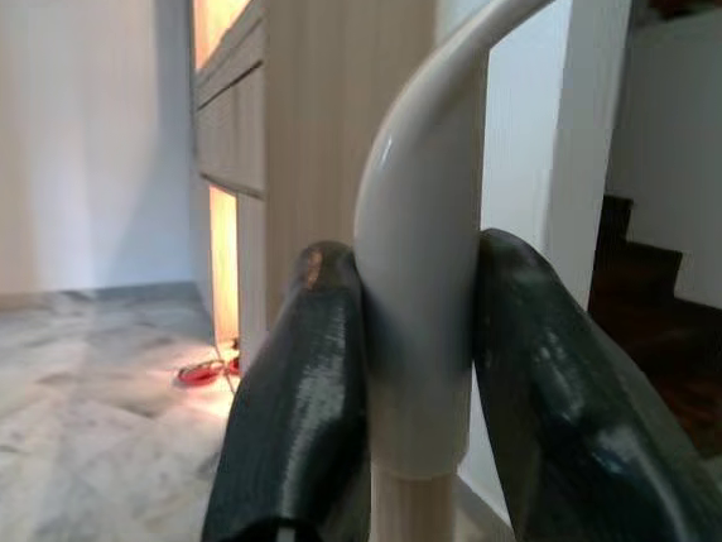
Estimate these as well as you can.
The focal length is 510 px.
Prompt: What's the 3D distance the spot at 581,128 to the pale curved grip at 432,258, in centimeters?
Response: 97.2 centimeters

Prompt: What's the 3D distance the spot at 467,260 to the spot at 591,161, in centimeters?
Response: 98.1 centimeters

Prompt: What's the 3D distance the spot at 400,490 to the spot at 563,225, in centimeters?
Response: 93.3 centimeters

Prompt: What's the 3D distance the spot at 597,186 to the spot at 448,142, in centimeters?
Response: 99.6 centimeters

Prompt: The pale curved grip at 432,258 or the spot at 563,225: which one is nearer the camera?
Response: the pale curved grip at 432,258

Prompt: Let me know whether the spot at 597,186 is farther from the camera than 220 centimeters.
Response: no

